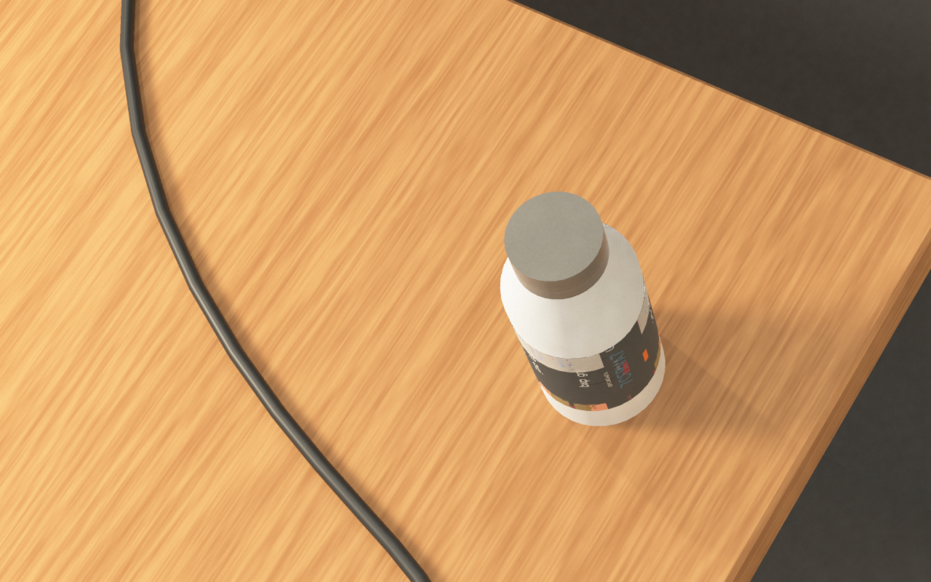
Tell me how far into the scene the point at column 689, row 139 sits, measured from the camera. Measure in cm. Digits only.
63.4
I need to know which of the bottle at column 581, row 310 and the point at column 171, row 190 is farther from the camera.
point at column 171, row 190
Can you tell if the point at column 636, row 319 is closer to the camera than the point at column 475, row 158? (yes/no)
Yes.
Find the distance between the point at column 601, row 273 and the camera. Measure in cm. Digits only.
51.7
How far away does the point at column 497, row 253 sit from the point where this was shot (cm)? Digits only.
63.1
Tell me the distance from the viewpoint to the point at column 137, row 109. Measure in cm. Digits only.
68.6
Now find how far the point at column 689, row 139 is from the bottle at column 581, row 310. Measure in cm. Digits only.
13.7
